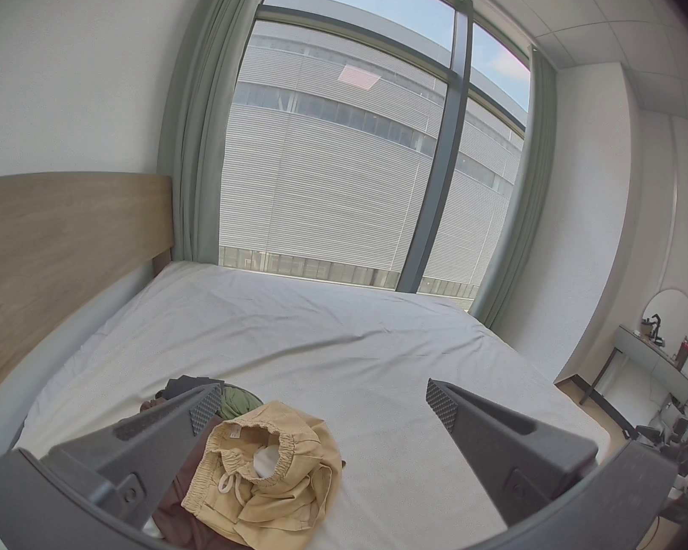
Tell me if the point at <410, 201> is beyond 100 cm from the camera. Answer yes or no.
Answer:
Yes
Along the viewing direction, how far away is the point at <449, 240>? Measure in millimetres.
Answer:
1594 mm
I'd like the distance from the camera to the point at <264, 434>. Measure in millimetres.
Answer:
345 mm
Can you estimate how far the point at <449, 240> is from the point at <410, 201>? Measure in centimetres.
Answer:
42.1 cm
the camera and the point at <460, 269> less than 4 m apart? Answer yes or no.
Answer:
Yes
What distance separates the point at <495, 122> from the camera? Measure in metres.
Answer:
1.425 m
